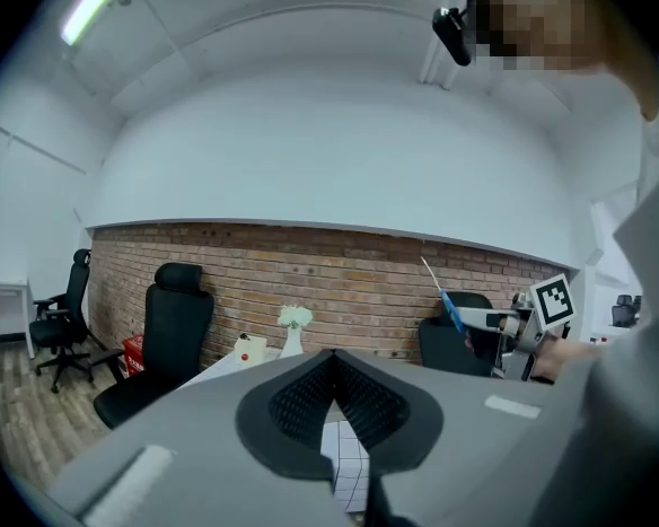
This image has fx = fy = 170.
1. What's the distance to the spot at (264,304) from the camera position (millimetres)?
890 mm
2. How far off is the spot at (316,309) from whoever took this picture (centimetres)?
87.5 cm
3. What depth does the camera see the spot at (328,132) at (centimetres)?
83.5 cm
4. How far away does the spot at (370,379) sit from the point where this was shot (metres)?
0.070 m
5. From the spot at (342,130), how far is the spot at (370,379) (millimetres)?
1123 mm
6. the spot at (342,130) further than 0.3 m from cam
yep
